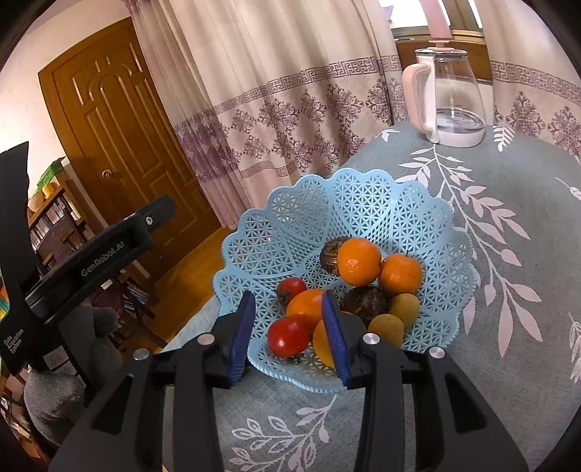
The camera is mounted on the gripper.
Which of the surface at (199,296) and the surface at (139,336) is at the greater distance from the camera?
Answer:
the surface at (199,296)
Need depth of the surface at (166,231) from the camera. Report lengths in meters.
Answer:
roughly 1.6 m
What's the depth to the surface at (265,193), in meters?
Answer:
roughly 1.3 m
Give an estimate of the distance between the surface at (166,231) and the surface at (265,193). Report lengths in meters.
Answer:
roughly 0.9 m
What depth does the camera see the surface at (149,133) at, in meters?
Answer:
roughly 1.3 m
